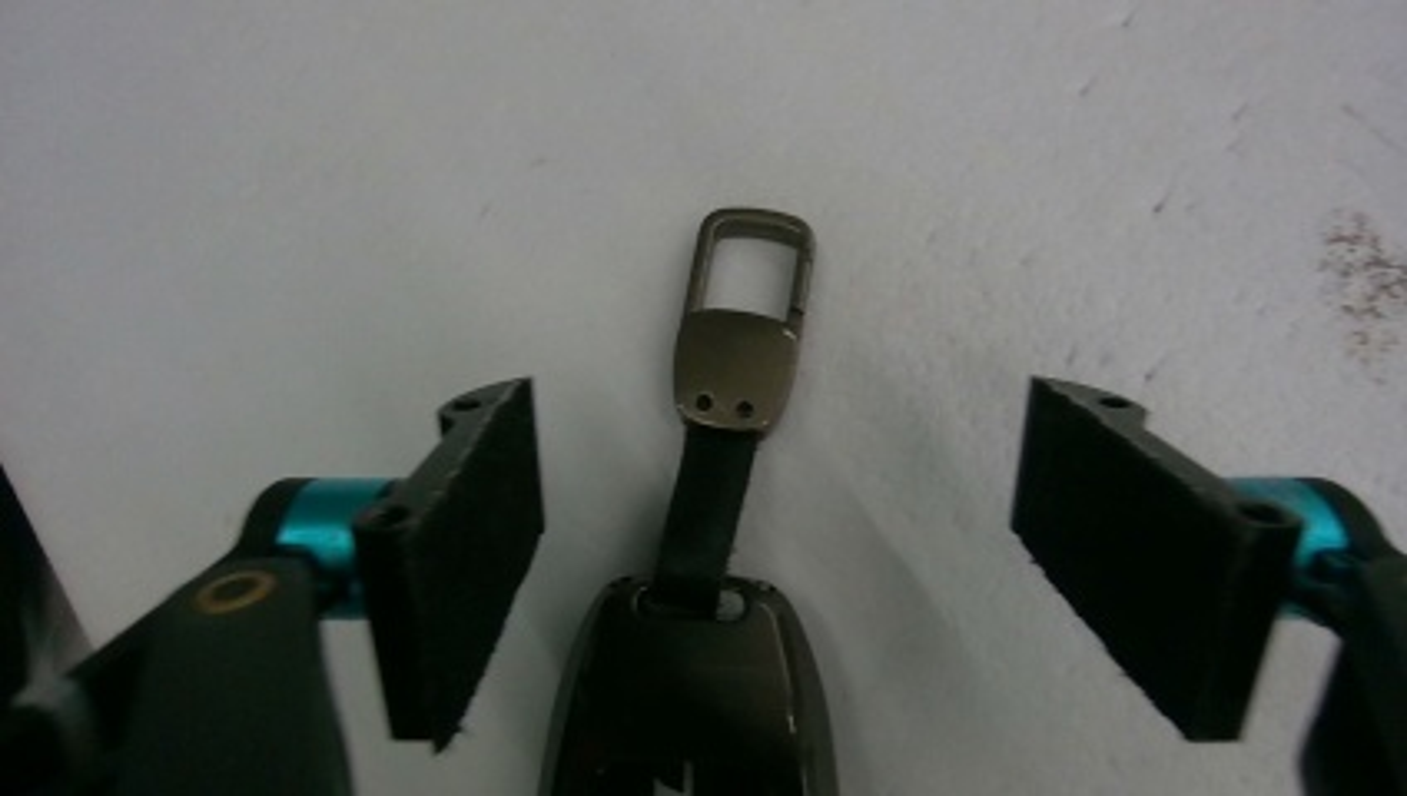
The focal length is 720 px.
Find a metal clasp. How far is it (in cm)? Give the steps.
Position in the image: (748, 306)
Edge pixels: (685, 309), (799, 328)
Size in the image = sqrt((799 - 685)^2 + (328 - 309)^2) = 116 px
True size: about 2.0 cm
Distance = focal length * true size / size in the image = 720 * 2.0 / 116 = 12.4 cm
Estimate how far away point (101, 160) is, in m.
0.145
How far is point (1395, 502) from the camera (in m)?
0.116
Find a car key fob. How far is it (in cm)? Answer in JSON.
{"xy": [705, 661], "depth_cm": 9.9}
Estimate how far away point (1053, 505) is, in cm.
8.8
